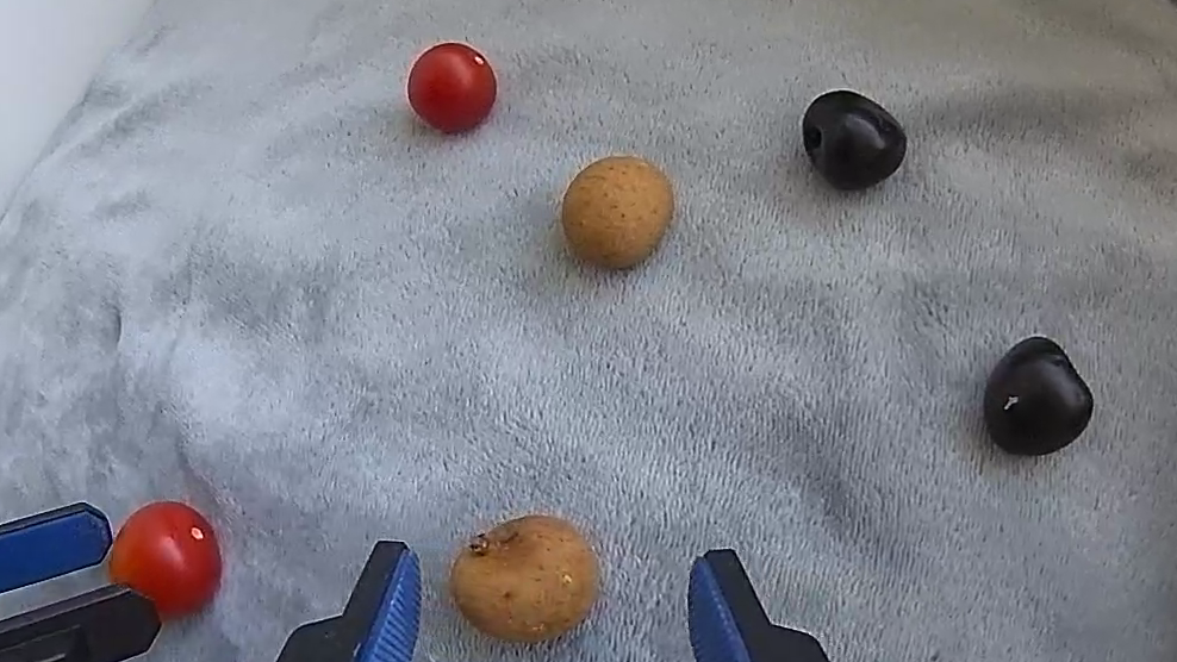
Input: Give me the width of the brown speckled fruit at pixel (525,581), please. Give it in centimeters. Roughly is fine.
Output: 3 cm
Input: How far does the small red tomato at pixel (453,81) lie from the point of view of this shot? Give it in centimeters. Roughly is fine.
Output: 19 cm
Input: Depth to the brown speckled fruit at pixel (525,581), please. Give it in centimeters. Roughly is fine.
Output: 14 cm
